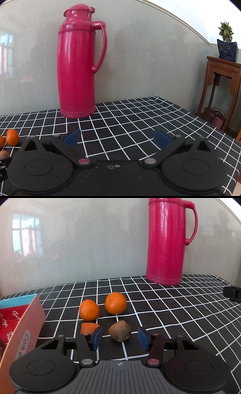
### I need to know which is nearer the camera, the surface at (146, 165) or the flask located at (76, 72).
the surface at (146, 165)

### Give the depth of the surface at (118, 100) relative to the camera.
roughly 53.7cm

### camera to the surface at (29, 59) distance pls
roughly 30.8cm

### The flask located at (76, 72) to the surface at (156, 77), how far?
roughly 44.6cm

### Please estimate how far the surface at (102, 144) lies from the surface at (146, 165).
roughly 20.8cm

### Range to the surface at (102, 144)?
roughly 24.4cm

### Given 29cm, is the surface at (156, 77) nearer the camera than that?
no

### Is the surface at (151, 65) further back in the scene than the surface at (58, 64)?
yes

